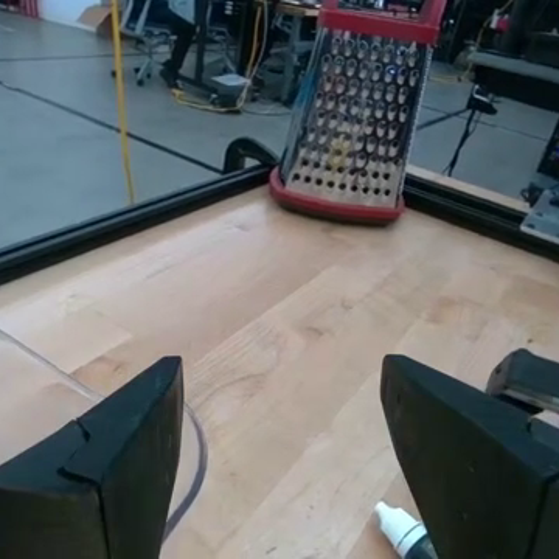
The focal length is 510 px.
The straight-line distance between the gripper tips and the white cap is 17.4 centimeters.
